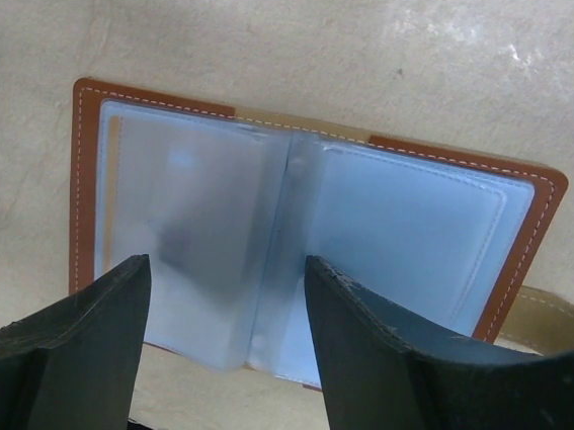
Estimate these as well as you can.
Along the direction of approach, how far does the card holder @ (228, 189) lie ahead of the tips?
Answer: 2.0 centimetres
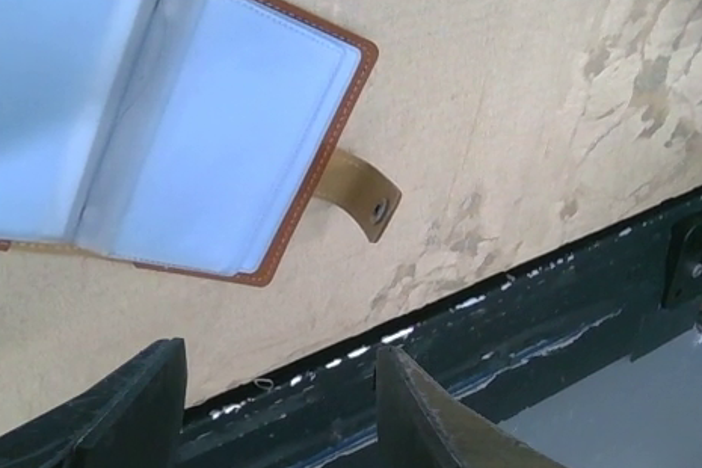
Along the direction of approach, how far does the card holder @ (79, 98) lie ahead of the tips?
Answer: 7.8 centimetres
